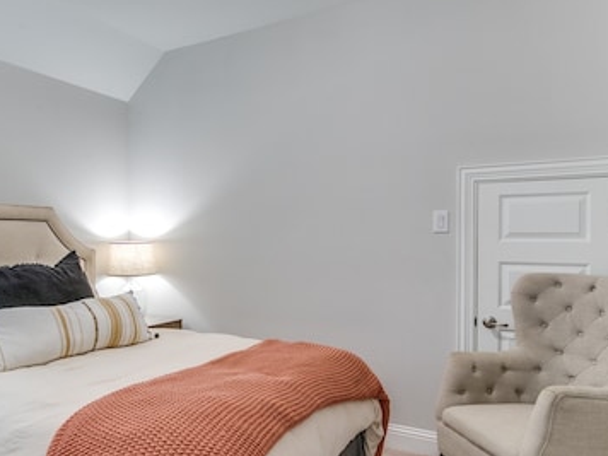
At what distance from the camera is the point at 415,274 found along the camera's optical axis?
10.3 ft

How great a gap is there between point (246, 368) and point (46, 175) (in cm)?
212

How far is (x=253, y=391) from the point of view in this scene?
5.73 ft

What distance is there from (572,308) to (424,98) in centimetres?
132

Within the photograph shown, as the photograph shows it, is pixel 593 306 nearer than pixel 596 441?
No

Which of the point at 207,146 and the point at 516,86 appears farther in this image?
the point at 207,146

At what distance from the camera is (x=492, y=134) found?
3017 millimetres

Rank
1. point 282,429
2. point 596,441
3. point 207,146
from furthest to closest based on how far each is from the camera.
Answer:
point 207,146
point 596,441
point 282,429

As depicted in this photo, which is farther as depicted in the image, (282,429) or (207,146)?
(207,146)

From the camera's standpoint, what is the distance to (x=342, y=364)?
2331mm

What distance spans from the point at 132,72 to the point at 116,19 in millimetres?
568

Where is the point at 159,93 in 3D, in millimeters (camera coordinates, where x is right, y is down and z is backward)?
(-1102, -1023, -3933)

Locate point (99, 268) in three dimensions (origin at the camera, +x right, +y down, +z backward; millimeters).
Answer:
(-1514, 304, -3732)

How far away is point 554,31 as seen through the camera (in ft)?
9.55

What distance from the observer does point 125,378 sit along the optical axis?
6.33 ft

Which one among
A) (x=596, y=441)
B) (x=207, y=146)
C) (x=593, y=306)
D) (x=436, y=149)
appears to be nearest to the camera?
(x=596, y=441)

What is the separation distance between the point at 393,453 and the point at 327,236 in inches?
51.1

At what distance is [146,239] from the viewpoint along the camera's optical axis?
3983mm

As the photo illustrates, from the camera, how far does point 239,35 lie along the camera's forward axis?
3.65 m

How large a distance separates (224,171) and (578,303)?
2179mm

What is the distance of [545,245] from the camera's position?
9.57 feet

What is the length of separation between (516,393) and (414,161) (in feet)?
4.29

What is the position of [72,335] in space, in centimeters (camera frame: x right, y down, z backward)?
(-104, 49, -223)
